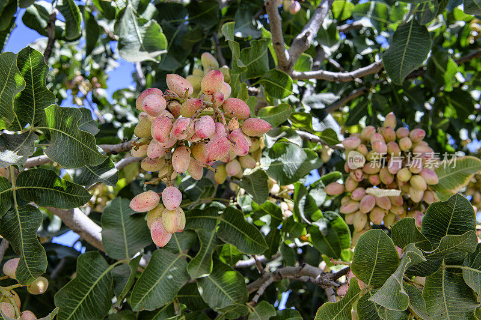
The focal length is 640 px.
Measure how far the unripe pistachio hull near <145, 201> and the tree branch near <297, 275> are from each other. 21.0cm
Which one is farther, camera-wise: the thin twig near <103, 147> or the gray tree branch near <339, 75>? the gray tree branch
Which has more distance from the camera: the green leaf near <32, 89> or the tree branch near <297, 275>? the tree branch
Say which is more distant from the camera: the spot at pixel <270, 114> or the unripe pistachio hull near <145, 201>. the spot at pixel <270, 114>
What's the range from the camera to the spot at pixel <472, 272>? 48.5cm
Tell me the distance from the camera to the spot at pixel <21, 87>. 50.5cm
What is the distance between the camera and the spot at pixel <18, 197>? 54.1cm
